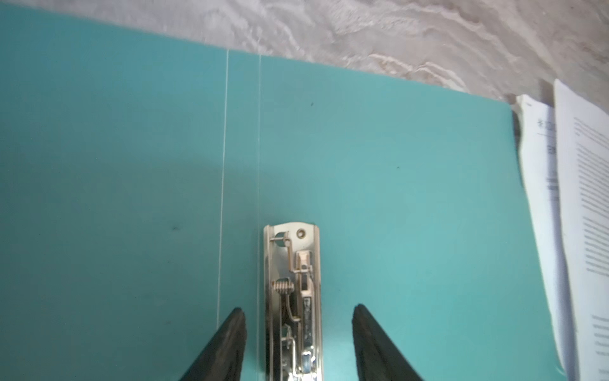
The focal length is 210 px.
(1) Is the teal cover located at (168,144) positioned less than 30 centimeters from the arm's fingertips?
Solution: Yes.
